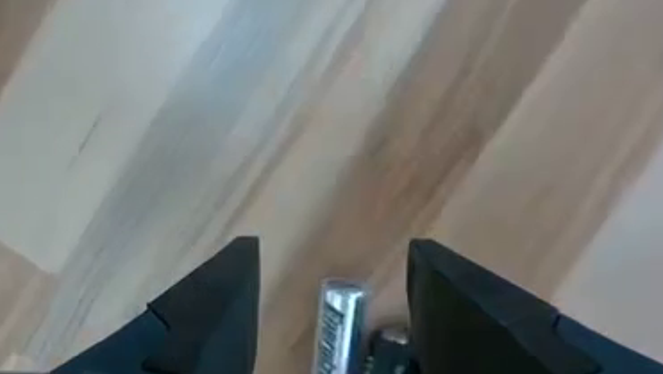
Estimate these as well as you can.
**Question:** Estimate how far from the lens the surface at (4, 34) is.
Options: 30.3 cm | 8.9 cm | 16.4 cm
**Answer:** 16.4 cm

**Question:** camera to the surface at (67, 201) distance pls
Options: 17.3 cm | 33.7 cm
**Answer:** 17.3 cm

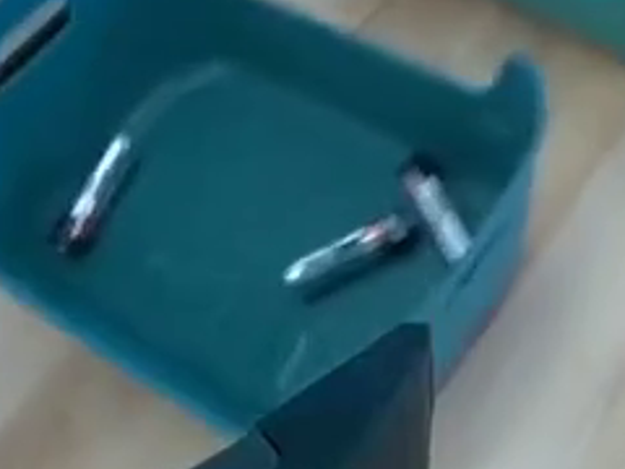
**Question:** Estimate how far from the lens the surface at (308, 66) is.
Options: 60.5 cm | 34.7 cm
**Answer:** 34.7 cm

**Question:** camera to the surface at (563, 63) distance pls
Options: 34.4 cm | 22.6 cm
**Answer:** 34.4 cm

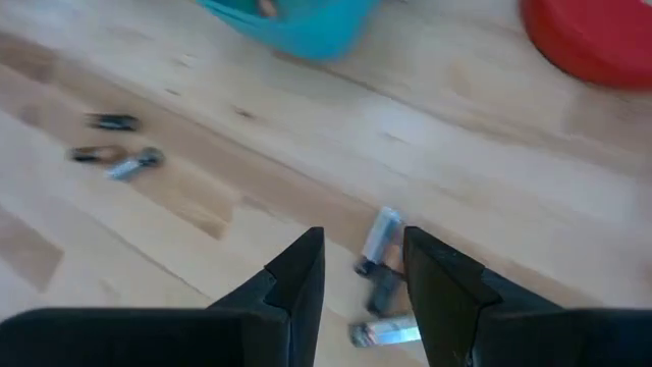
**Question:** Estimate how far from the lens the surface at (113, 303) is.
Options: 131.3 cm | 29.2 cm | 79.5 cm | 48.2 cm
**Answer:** 29.2 cm

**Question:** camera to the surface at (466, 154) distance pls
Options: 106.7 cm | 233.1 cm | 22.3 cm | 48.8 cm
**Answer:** 22.3 cm

